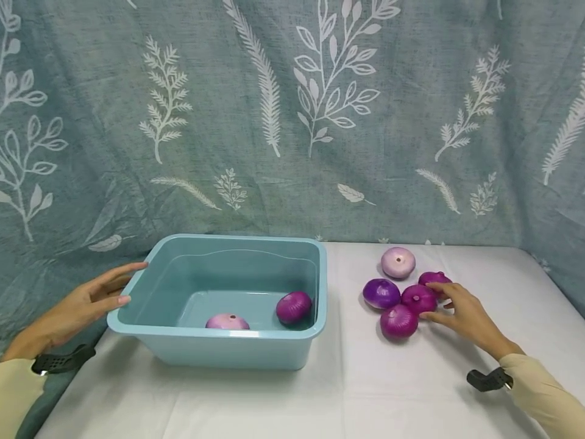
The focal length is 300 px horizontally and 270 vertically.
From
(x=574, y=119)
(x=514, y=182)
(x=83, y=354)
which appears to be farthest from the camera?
(x=514, y=182)

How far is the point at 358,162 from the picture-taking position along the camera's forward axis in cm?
64.1

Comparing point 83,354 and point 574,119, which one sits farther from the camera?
point 574,119

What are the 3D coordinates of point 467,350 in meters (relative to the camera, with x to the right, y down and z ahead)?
(0.342, 0.285, 0.565)

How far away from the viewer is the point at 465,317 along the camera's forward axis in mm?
501

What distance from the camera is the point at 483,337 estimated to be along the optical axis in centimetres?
47.8

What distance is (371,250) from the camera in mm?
784

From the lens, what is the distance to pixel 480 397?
49.4 centimetres

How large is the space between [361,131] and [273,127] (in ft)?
0.597

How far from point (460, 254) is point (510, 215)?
0.168 m

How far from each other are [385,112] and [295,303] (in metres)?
0.462

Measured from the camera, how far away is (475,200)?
704 millimetres

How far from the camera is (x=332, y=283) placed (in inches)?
28.45

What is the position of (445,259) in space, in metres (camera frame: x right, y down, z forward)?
(0.410, 0.119, 0.779)

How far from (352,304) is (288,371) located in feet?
0.677

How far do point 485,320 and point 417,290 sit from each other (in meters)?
0.143

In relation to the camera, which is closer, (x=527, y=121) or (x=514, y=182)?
(x=527, y=121)

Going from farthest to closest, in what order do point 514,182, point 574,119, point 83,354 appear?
point 514,182
point 574,119
point 83,354

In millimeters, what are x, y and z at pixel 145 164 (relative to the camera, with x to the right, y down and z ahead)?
(-310, -131, 671)

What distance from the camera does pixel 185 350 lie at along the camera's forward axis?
0.537 meters

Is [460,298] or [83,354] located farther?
[460,298]

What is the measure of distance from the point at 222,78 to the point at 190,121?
0.124m

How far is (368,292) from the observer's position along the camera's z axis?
2.105 feet
